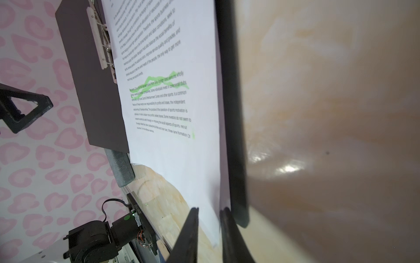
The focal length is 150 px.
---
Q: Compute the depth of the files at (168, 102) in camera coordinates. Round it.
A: 0.13 m
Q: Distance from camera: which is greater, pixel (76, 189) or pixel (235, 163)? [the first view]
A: pixel (76, 189)
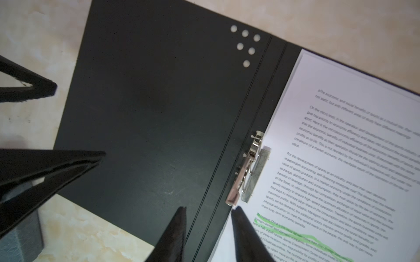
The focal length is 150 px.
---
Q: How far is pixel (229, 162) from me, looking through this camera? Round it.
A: 0.19 m
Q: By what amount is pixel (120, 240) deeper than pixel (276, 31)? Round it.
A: 0.05 m
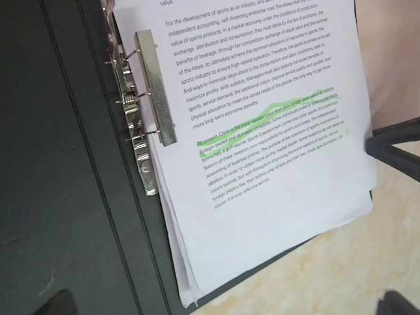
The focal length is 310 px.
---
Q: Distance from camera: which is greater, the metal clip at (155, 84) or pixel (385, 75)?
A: pixel (385, 75)
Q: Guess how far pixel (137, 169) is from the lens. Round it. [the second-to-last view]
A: 0.21 m
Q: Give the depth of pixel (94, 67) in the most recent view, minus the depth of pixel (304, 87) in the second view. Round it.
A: 0.03 m
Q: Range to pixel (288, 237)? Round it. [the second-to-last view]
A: 0.19 m
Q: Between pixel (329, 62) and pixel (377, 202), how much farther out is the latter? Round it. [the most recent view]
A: 0.07 m
